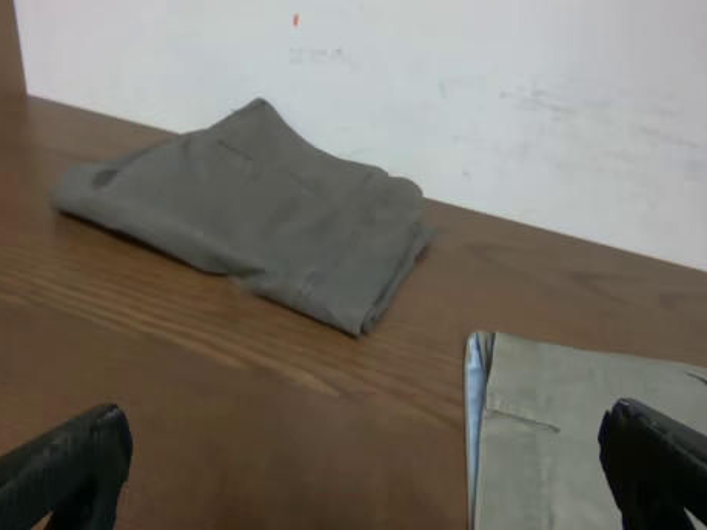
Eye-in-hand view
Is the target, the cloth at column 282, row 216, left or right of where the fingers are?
From what I can see, left.
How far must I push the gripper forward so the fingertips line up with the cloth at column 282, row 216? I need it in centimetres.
Looks like 34.3 cm.
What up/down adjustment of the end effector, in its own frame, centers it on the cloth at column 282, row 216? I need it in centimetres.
Move 9.4 cm down.
